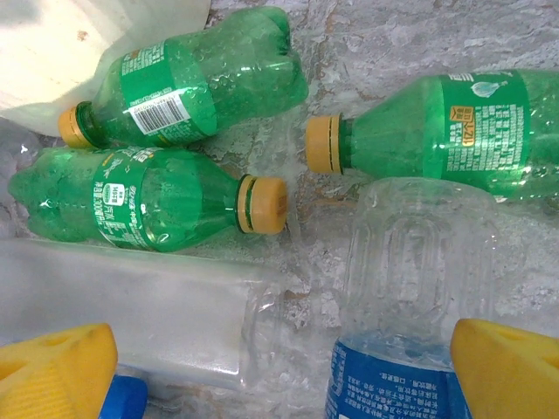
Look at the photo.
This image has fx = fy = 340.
Prompt: Looking at this shot, is the blue cap at column 127, row 396 on the right side of the fingertips?
Response: No

Prompt: If the green bottle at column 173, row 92 were slid to the blue cap at column 127, row 396, which way would it move in the image, down or up?
Response: down

Prompt: Determine whether the gripper lies to the right or left of the green bottle in image coordinates.
Response: right

